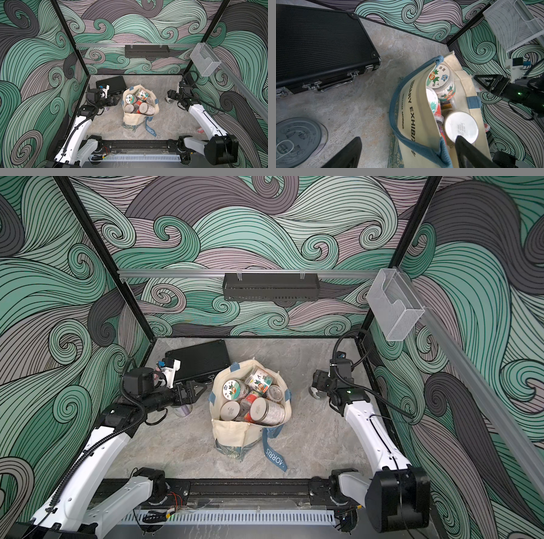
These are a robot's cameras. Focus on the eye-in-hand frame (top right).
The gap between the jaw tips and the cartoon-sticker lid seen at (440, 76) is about 205 millimetres.
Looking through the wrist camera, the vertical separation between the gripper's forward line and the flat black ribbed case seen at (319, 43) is 69 millimetres up.
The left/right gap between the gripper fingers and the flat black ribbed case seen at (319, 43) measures 235 millimetres left.
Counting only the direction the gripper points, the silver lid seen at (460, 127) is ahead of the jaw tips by 122 millimetres.
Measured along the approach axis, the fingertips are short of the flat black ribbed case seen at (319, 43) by 207 millimetres.
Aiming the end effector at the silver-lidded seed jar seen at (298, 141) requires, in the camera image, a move down.
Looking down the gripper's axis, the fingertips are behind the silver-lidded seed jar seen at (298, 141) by 39 millimetres.
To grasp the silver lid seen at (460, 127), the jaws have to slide right.
